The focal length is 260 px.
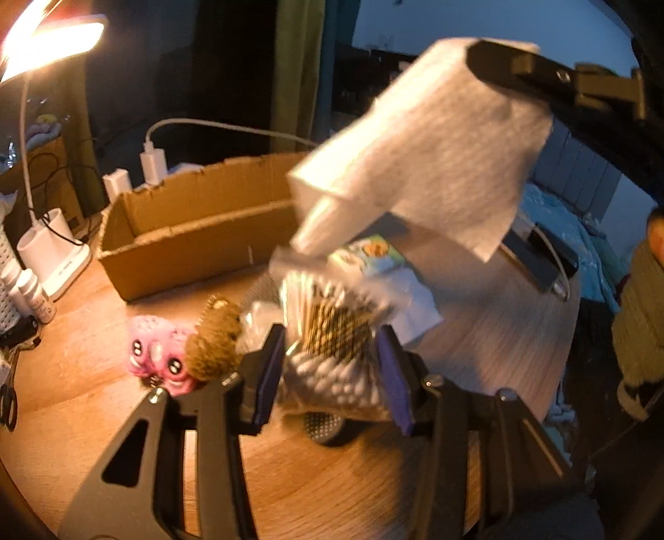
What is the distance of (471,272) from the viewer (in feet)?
0.917

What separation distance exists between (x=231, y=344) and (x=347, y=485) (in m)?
0.122

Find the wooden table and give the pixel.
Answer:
(83, 374)

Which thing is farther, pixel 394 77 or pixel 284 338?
pixel 394 77

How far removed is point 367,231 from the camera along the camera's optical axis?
12.39 inches

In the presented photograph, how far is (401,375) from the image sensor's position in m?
0.081

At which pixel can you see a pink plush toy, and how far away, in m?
[160,359], 0.140 m

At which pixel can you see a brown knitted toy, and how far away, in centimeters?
(216, 341), 14.5 centimeters

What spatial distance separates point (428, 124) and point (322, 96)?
1.017 meters

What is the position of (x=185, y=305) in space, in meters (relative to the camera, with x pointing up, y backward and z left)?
(-0.035, -0.208, 0.135)

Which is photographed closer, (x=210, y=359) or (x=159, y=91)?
(x=210, y=359)

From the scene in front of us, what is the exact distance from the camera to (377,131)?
0.323ft

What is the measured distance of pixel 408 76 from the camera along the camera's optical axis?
0.292 feet

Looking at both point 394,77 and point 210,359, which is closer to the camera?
point 210,359

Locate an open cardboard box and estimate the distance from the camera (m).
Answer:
[195,233], 0.184 m

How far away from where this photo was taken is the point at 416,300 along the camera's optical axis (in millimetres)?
224

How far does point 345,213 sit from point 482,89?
89mm

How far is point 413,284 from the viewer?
23.6cm

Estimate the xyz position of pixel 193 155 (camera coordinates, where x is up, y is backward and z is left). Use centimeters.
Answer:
(38.4, -71.6, 46.6)

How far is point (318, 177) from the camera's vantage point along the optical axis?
124mm

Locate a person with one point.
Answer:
(643,291)

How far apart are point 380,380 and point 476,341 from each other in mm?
154
